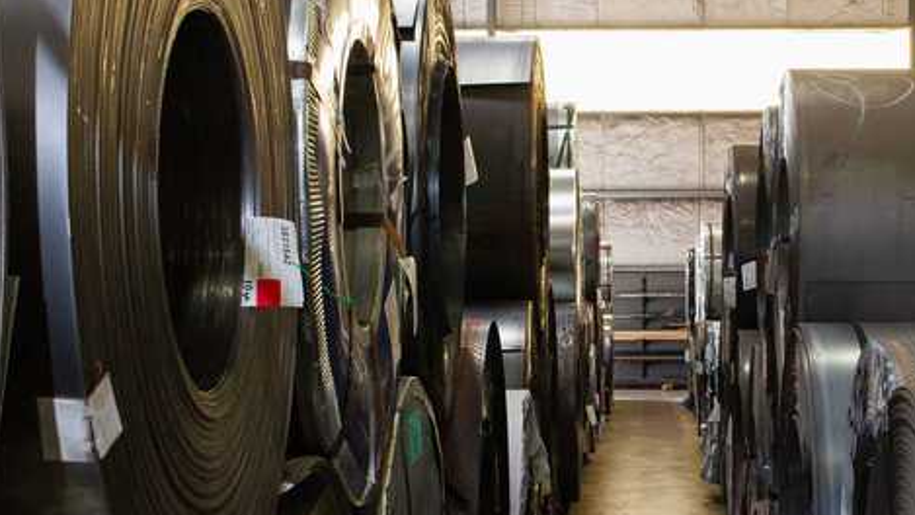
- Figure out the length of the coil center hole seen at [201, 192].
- 67 centimeters
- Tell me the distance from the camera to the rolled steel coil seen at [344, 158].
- 421 centimeters
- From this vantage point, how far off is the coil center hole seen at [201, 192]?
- 355 centimeters
